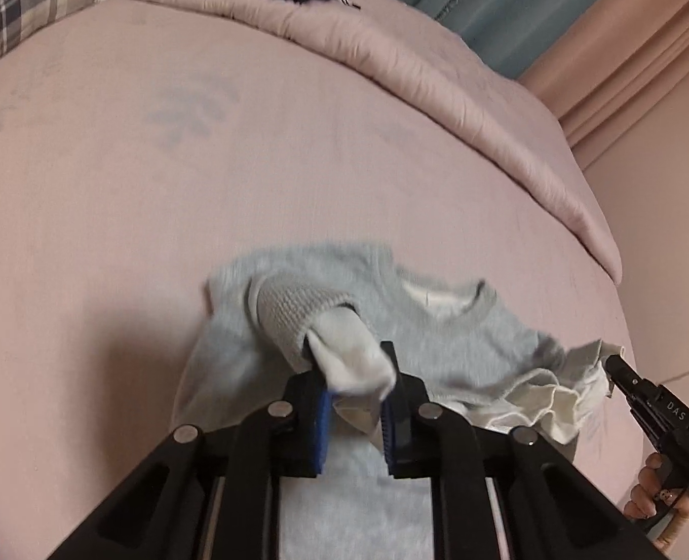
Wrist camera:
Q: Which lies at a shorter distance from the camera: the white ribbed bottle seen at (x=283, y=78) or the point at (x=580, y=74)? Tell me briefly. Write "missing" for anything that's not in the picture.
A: missing
